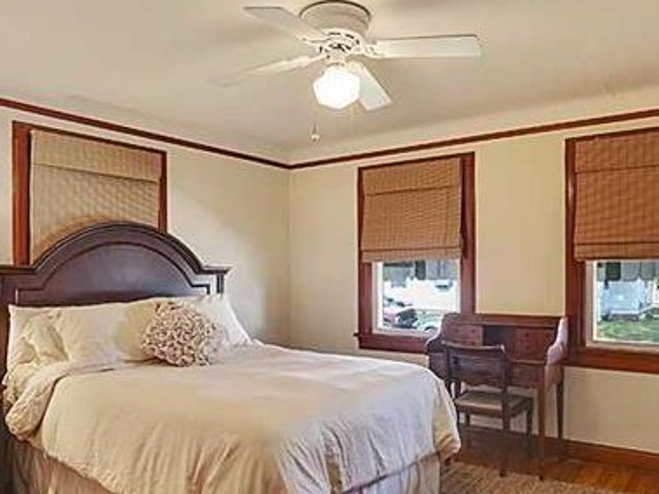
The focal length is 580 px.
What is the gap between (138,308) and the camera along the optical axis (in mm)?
3655

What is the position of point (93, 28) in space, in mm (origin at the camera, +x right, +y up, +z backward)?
(-1088, 1003, -2839)

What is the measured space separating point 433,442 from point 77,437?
175 centimetres

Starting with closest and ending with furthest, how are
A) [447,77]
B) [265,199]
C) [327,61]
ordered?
[327,61]
[447,77]
[265,199]

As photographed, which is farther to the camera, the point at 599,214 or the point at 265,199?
the point at 265,199

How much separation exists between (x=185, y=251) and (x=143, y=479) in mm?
2290

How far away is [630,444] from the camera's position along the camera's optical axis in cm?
367

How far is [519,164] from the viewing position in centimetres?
422

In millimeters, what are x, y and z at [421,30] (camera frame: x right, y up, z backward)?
(436, 1005, -2768)

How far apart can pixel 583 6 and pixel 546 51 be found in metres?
0.54

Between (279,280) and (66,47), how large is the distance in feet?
9.35

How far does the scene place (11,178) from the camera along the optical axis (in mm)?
3681

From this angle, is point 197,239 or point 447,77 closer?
point 447,77

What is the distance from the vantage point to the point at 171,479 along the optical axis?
2.25m

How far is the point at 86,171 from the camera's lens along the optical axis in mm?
4007

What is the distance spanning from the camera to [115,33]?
290cm

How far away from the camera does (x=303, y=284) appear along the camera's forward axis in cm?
548

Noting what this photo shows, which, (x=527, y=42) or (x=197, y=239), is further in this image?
(x=197, y=239)

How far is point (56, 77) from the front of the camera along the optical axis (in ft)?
11.6

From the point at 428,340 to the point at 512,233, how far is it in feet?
3.61

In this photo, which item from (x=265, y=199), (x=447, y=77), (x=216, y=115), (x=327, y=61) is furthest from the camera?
(x=265, y=199)

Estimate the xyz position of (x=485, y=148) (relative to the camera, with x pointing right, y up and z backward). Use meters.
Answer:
(1.18, 0.73, -4.37)

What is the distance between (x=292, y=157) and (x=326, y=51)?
2.83 m
